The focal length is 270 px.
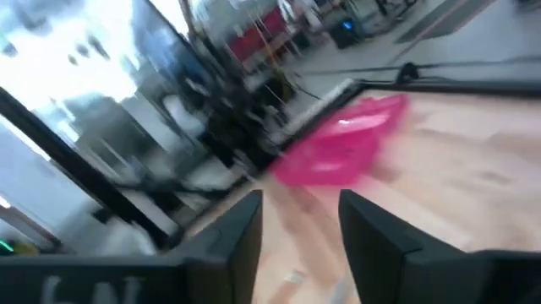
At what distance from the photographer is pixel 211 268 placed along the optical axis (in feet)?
0.16

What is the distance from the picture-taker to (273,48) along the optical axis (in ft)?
17.65

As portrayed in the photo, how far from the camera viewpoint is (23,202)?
10.279 ft

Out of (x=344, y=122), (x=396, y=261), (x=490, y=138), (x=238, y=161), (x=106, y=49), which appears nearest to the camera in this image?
(x=396, y=261)

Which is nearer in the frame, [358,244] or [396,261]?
[396,261]

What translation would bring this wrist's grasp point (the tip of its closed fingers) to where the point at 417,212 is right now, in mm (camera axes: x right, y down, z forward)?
(180, 64, 250)

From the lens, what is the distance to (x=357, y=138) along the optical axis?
0.57 metres

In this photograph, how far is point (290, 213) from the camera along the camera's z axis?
1.744ft

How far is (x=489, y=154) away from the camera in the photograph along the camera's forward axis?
36.4cm

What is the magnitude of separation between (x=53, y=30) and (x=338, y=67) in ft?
13.91

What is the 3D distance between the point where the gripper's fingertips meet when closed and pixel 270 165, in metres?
0.66

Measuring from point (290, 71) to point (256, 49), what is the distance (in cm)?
80.8

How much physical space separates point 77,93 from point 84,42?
73.4 cm

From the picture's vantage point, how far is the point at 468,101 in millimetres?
474

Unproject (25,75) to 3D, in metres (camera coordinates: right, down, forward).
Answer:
(-3.480, -1.051, 3.784)

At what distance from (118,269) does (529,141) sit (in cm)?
46.4

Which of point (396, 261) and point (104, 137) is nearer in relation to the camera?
point (396, 261)

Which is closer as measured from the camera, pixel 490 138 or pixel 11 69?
pixel 490 138

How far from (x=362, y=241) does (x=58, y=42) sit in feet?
16.46

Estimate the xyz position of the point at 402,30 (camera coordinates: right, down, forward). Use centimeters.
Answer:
(200.8, -186.0, 420.2)

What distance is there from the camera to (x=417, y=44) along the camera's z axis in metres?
3.49

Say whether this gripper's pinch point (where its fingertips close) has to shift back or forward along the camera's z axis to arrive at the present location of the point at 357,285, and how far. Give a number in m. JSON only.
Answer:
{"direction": "back", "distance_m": 0.023}

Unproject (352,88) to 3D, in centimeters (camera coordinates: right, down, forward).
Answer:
(24.1, -19.1, 83.5)

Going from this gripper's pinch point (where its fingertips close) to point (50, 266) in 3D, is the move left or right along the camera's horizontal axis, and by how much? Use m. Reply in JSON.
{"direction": "left", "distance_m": 0.039}

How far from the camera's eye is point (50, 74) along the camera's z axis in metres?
3.85

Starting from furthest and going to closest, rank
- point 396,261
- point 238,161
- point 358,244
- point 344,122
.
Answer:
point 238,161
point 344,122
point 358,244
point 396,261

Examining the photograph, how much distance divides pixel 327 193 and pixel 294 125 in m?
0.42
